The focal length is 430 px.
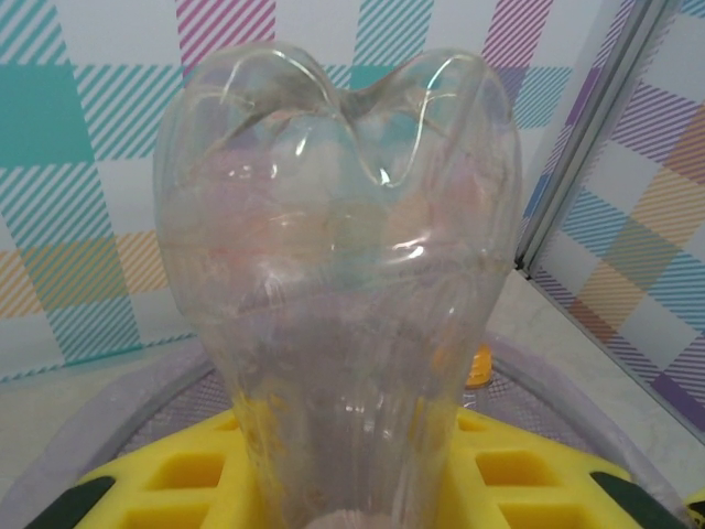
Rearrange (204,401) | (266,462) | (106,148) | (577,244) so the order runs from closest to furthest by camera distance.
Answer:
1. (266,462)
2. (204,401)
3. (106,148)
4. (577,244)

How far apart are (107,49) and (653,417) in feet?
2.501

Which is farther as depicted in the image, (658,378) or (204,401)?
(658,378)

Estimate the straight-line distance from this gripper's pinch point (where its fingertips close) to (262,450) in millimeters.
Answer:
27

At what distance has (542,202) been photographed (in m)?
0.769

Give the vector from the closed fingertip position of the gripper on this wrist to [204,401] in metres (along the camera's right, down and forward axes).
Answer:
(-0.066, 0.027, 0.105)

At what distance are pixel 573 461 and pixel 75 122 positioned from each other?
448mm

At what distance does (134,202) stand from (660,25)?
2.321 feet

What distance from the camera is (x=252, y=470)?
6.6cm

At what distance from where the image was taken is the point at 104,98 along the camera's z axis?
0.379 metres

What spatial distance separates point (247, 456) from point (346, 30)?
455 mm

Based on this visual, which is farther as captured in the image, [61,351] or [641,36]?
[641,36]

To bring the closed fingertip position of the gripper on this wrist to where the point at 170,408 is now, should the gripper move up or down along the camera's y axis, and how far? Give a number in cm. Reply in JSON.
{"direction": "down", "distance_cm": 2.7}

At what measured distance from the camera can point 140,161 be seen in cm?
42.6

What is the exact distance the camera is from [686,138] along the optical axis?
58.4 centimetres

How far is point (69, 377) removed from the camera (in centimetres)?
51.1

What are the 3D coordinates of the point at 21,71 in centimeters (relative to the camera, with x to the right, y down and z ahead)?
(-26.0, -15.6, 34.2)

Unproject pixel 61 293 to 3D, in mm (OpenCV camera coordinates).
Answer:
(-317, 31, 477)

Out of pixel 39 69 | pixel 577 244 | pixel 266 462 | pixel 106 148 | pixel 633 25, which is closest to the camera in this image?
pixel 266 462

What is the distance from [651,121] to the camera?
619 millimetres

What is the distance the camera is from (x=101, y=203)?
436mm

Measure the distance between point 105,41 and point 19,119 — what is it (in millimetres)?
99

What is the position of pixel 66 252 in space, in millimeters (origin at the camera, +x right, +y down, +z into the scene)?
(-294, -14, 451)

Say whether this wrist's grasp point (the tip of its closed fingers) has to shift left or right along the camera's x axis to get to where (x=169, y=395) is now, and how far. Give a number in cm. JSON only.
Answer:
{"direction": "left", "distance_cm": 8.2}

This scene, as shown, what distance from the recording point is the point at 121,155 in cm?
41.6

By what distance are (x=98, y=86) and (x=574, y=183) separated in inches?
27.54

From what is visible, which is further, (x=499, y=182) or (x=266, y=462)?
(x=499, y=182)
